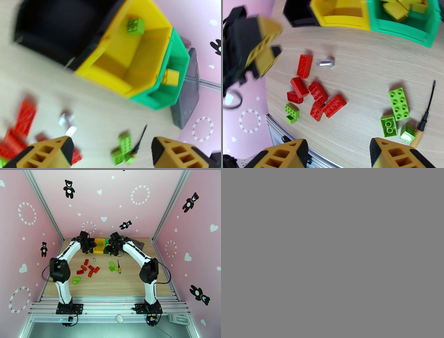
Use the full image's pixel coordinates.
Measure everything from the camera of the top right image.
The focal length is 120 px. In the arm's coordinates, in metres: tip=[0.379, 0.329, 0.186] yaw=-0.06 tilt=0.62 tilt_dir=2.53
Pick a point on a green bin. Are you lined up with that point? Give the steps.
Green bin: at (402, 27)
Going straight down, the gripper lands at: (381, 97)
Gap right in the picture: about 0.048 m
Gap up in the picture: about 0.135 m
Picture right, in the arm's axes = (cos(yaw), sin(yaw)) = (cos(-0.06), sin(-0.06)) = (0.998, -0.060)
Picture up, in the arm's axes = (-sin(yaw), cos(yaw)) = (0.060, 0.998)
Move = gap right * picture right + gap up * picture up = 0.048 * (0.998, -0.060) + 0.135 * (0.060, 0.998) = (0.056, 0.132) m
Target = tip + move = (0.379, 0.329) + (0.056, 0.132) = (0.435, 0.461) m
Length of the move = sqrt(0.056^2 + 0.132^2) = 0.143 m
Lined up (within 0.02 m)? 0.143 >= 0.02, so no
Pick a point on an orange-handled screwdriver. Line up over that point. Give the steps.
Orange-handled screwdriver: at (426, 116)
Going straight down, the gripper lands at: (381, 97)
Gap right in the picture: about 0.110 m
Gap up in the picture: about -0.027 m
Picture right, in the arm's axes = (cos(yaw), sin(yaw)) = (cos(-0.06), sin(-0.06)) = (0.998, -0.060)
Picture up, in the arm's axes = (-sin(yaw), cos(yaw)) = (0.060, 0.998)
Move = gap right * picture right + gap up * picture up = 0.110 * (0.998, -0.060) + (-0.027) * (0.060, 0.998) = (0.108, -0.034) m
Target = tip + move = (0.379, 0.329) + (0.108, -0.034) = (0.487, 0.295) m
Length of the move = sqrt(0.108^2 + (-0.034)^2) = 0.113 m
Lined up before the move (within 0.02 m)? 0.113 >= 0.02, so no
